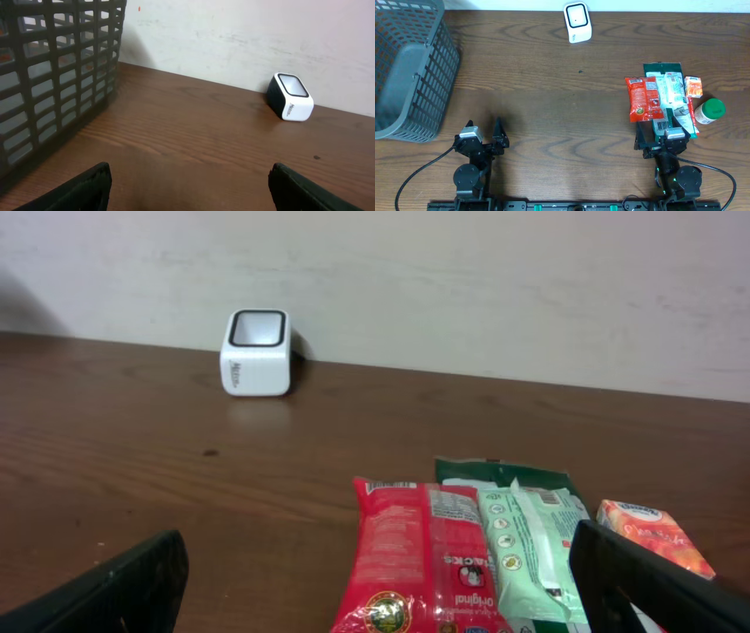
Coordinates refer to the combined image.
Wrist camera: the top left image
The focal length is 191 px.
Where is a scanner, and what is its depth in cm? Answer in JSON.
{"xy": [290, 97], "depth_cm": 47.6}
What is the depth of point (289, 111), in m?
0.485
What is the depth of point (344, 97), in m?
0.615
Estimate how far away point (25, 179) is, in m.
0.241
